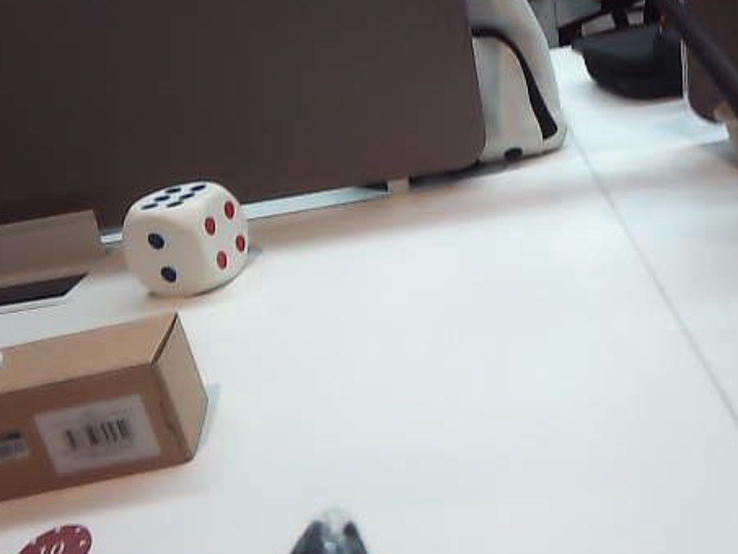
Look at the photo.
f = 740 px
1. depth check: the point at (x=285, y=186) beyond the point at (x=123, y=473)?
Yes.
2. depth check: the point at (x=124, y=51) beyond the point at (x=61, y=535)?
Yes.
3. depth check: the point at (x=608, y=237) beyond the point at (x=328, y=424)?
Yes.
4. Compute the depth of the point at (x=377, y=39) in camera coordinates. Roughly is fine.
71 cm.
